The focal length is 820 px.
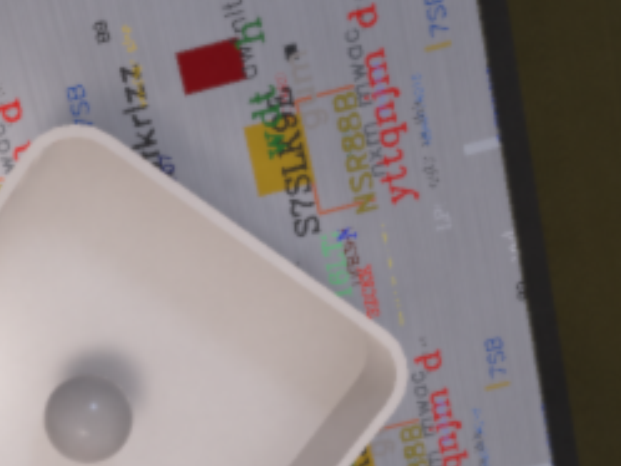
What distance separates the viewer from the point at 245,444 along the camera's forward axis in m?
0.385

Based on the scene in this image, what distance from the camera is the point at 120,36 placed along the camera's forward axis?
353mm

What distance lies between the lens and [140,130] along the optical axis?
35.9 cm

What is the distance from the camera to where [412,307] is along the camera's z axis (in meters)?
0.399

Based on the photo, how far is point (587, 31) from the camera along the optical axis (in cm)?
93.1

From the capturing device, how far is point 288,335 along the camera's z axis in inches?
15.09

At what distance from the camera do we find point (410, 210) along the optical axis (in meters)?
0.393

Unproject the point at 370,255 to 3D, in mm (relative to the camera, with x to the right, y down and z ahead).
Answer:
(25, 11, 391)

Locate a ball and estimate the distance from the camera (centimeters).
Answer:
(88, 417), 32.7 centimeters

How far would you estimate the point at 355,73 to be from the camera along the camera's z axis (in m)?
0.379
